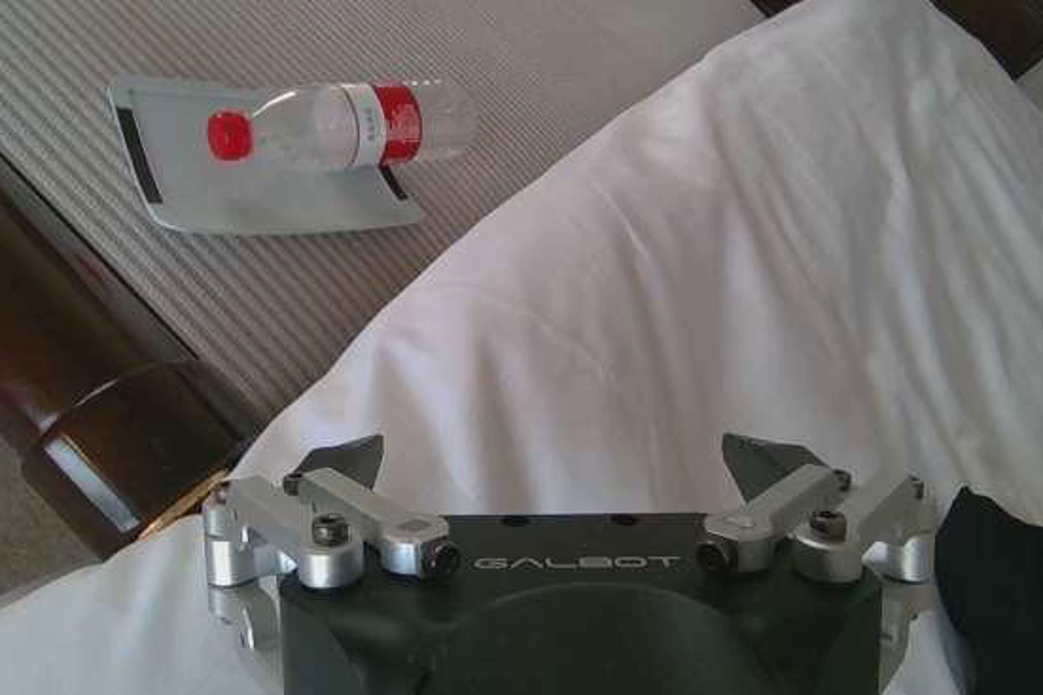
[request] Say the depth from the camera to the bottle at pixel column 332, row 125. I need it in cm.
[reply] 53.4 cm
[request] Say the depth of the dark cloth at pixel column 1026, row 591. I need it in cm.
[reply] 34.3 cm
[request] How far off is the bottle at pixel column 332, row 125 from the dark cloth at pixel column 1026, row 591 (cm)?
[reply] 48.6 cm
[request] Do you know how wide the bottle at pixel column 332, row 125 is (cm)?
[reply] 6.1 cm
